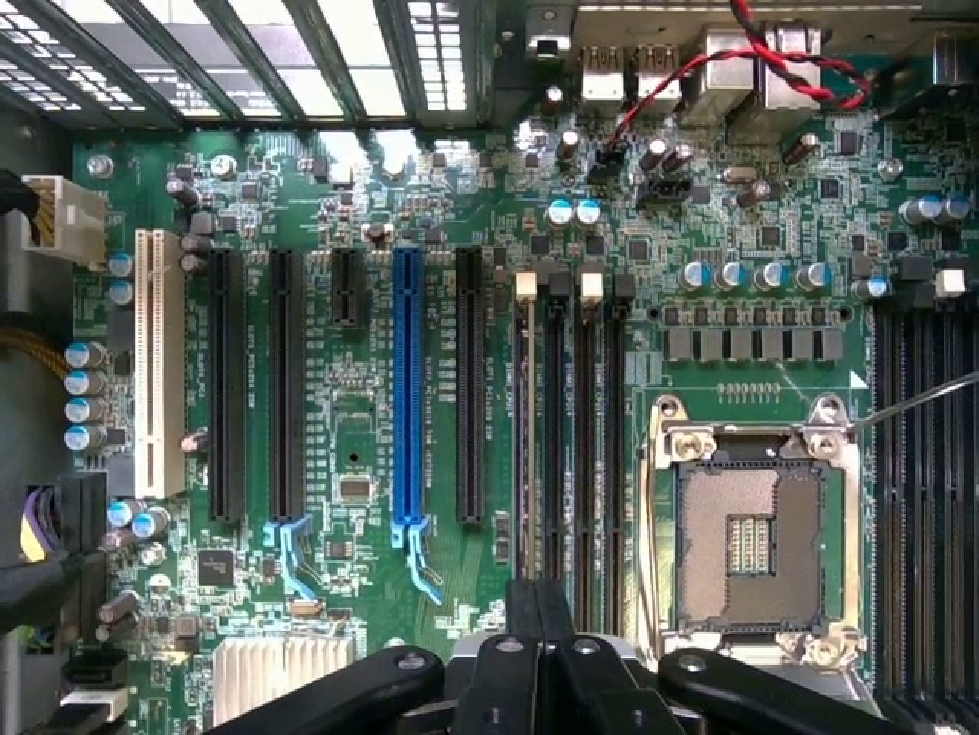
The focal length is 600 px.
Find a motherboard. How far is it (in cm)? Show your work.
Location: (367, 460)
Opposite edges: (69, 433), (874, 402)
Apparent span = sqrt((874 - 69)**2 + (433 - 402)**2) = 806 px
Actual span ~ 27.0 cm
Distance = focal length * actual span / apparent span = 600 * 27.0 / 806 = 20.1 cm
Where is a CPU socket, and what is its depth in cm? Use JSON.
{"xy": [751, 529], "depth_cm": 20.5}
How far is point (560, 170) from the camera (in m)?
0.206
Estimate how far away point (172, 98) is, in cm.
18.6
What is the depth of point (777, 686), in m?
0.090
